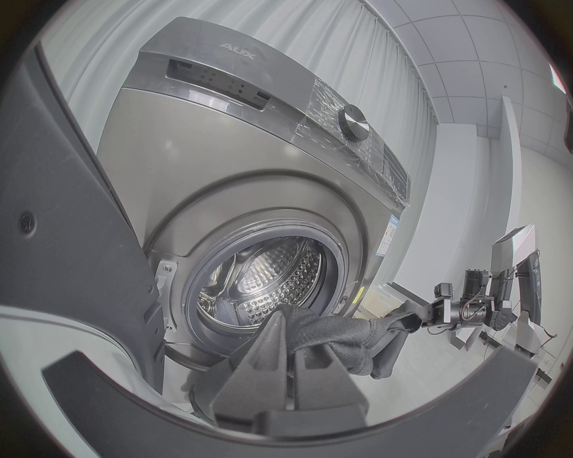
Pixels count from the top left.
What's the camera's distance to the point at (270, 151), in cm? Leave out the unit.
16.9
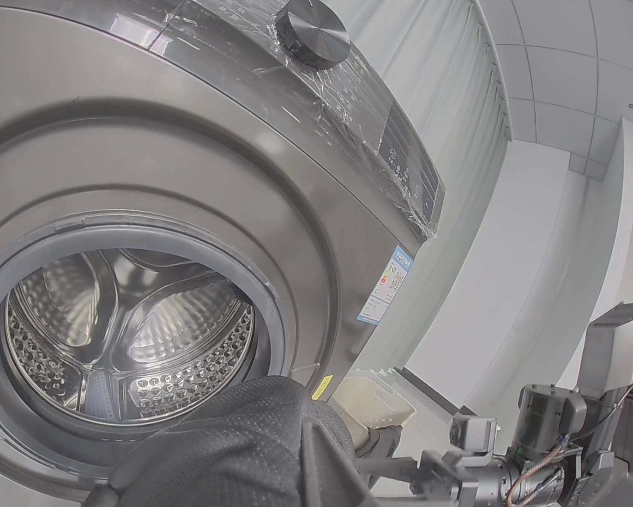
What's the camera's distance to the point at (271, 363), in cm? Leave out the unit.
24.7
